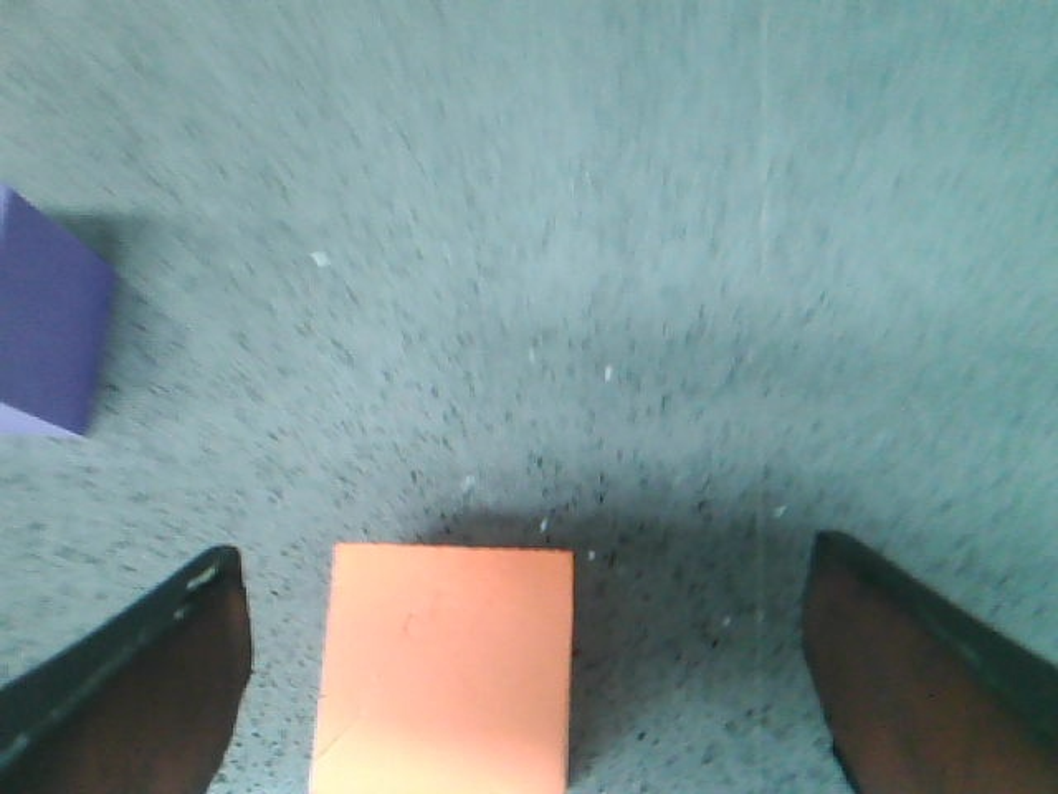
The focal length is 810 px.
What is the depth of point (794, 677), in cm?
24.3
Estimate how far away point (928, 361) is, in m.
0.269
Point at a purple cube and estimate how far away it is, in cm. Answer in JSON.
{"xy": [47, 331], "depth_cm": 24.9}
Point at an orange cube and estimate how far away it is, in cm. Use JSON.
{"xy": [448, 664], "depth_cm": 19.0}
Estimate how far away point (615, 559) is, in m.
0.255
